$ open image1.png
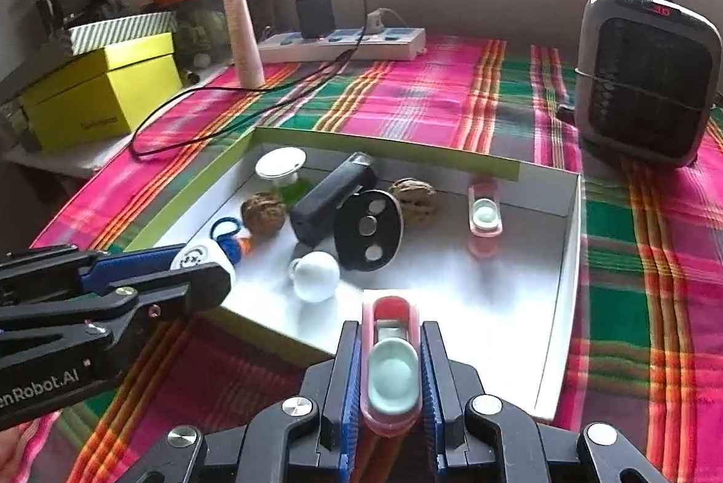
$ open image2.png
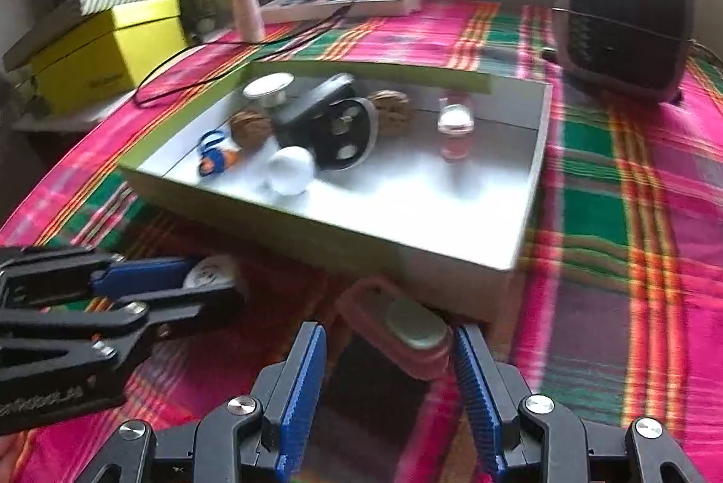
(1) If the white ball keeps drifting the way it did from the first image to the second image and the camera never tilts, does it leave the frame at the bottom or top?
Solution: Top
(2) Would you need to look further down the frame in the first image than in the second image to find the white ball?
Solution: Yes
